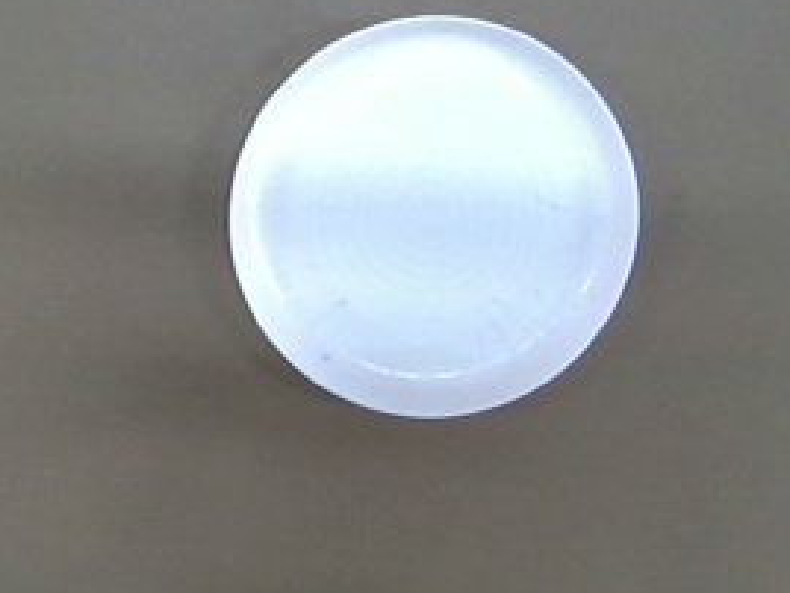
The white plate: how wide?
7.3 in

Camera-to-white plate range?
20.7 in

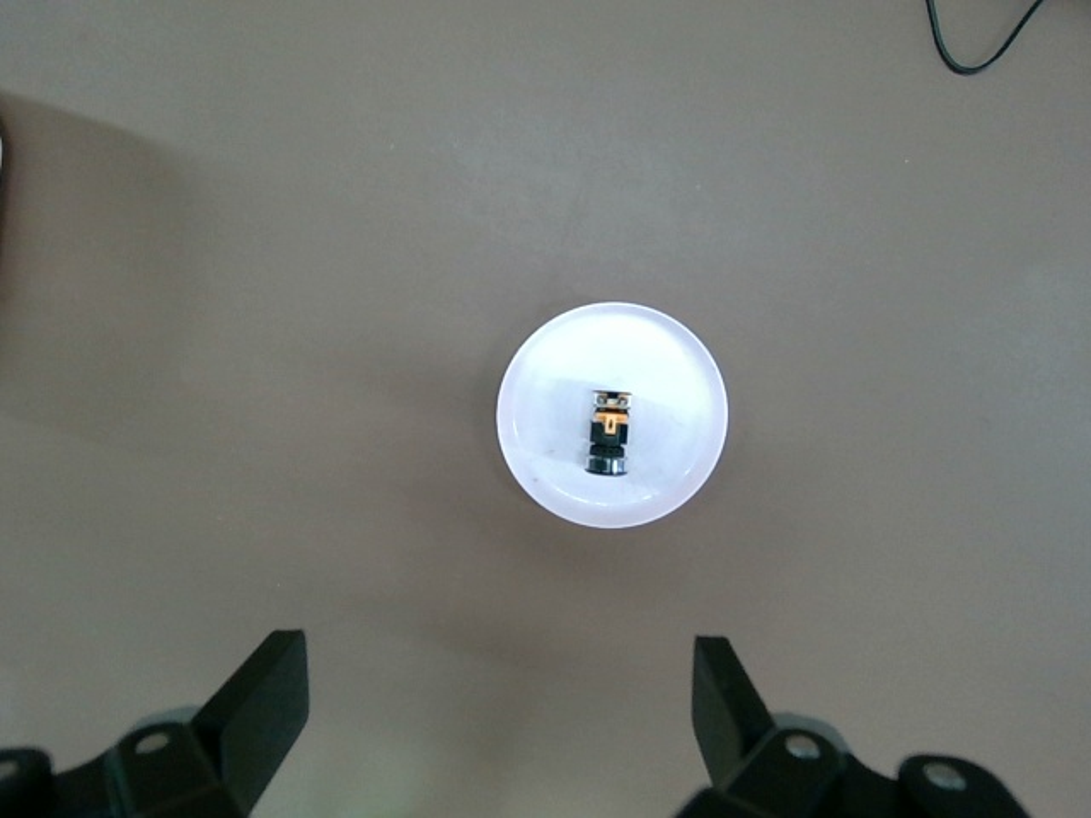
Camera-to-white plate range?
21.0 in

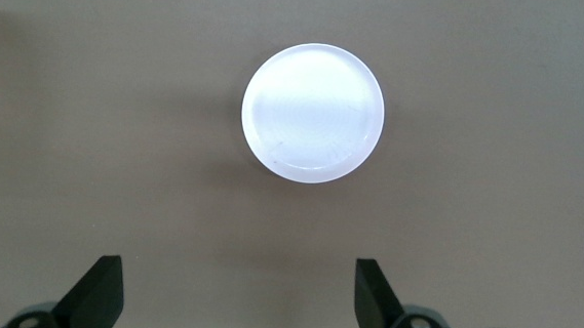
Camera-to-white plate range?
20.7 in

